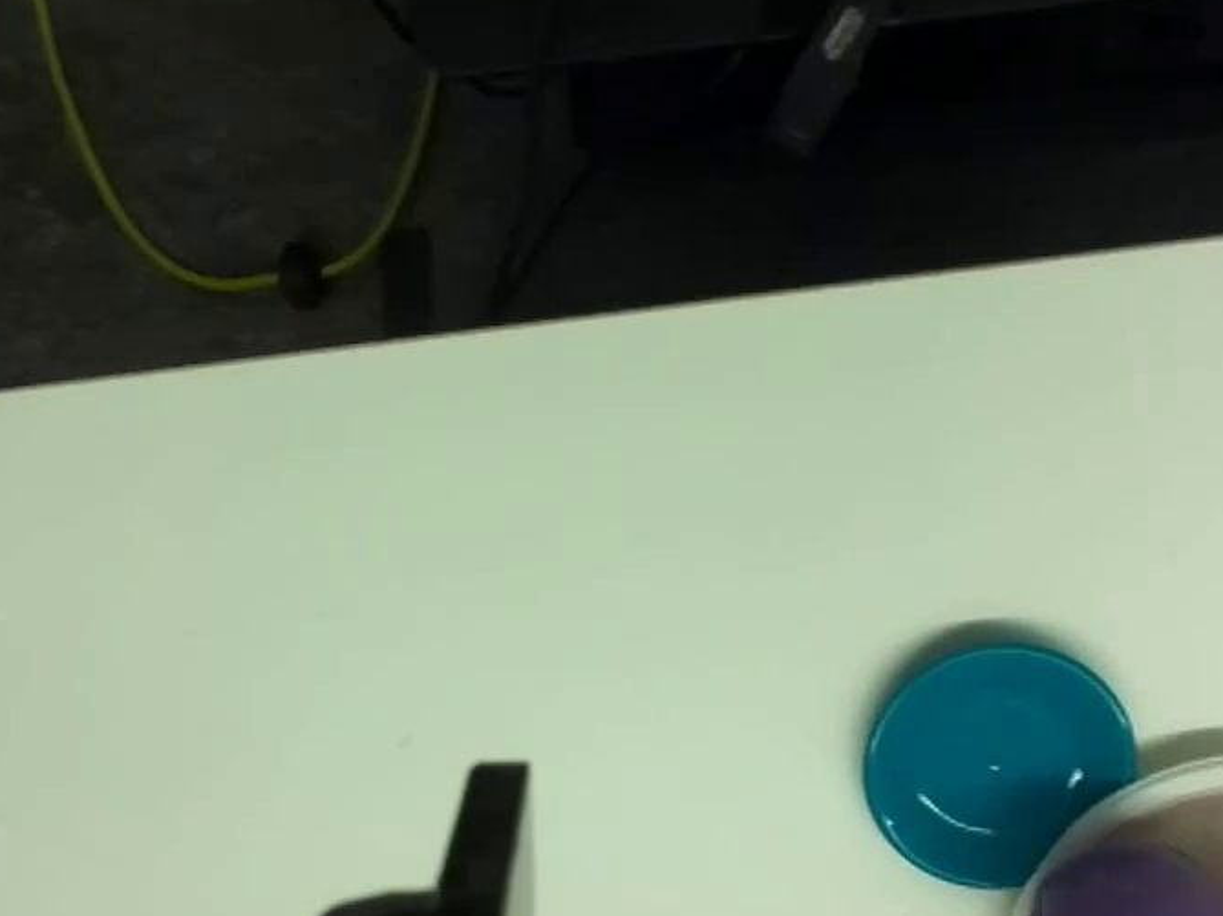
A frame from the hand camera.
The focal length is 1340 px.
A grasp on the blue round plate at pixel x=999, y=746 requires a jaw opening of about 9.7 cm.
